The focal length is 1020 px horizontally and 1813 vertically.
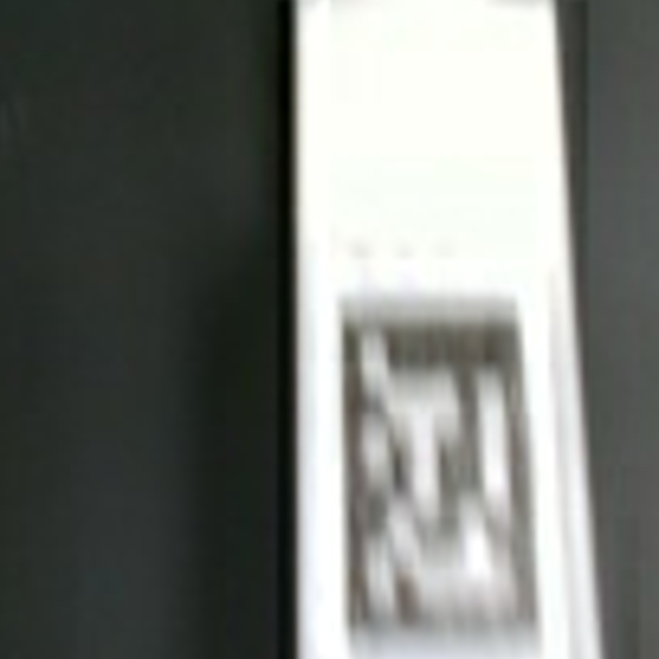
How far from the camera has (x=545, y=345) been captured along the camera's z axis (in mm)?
107

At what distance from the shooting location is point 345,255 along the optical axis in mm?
108

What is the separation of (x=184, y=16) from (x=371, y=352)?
0.056 metres

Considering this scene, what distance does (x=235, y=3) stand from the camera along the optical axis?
149 mm

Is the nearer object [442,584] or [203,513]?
[442,584]

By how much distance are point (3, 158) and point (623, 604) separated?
0.090 m

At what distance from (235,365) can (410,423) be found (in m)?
0.039

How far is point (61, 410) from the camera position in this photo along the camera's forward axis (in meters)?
0.135

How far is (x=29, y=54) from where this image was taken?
146 millimetres

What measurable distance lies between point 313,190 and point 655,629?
0.057 m

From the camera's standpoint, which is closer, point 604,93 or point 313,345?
point 313,345

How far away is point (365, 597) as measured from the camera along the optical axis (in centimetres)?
10.1

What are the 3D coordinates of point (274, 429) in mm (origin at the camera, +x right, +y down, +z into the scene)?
(-7, 7, 136)

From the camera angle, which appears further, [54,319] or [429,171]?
[54,319]

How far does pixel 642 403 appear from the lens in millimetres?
138

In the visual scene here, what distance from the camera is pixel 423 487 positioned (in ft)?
0.338

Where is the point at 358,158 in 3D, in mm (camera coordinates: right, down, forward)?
(3, -11, 111)

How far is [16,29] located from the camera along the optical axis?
5.76 inches

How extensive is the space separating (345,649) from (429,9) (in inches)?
1.65

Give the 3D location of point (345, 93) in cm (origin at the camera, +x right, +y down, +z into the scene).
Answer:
(0.2, -1.5, 11.2)
